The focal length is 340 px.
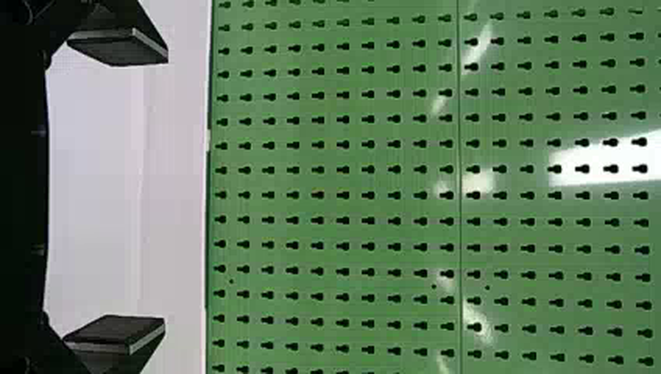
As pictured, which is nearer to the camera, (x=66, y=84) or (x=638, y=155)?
(x=66, y=84)

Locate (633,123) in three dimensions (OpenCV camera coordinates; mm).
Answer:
(559, -120, 613)

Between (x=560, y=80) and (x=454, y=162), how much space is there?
249mm

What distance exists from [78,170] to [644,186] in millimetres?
887

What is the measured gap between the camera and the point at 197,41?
63.8 centimetres

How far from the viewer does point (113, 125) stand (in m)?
0.423

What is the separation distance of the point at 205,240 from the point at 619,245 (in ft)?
2.571

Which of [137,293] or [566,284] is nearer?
[137,293]

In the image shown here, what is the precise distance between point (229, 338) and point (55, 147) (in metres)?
0.480

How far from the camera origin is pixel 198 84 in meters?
0.644

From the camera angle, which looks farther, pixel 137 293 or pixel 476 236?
pixel 476 236

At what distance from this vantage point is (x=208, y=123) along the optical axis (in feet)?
2.239

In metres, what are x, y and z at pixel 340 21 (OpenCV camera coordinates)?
(0.022, -0.337, 0.671)

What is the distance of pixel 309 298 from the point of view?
65.9cm

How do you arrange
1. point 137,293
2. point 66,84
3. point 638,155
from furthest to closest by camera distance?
point 638,155 > point 137,293 > point 66,84

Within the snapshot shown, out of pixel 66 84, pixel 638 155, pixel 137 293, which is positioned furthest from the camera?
pixel 638 155

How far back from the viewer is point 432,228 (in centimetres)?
64.2

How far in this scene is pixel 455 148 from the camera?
64.2 centimetres

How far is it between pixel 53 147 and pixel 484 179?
64.7 centimetres

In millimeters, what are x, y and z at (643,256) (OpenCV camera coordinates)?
(569, 122, 605)

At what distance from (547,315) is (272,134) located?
626 mm

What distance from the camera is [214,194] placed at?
684 mm

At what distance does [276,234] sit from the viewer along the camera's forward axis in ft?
2.198
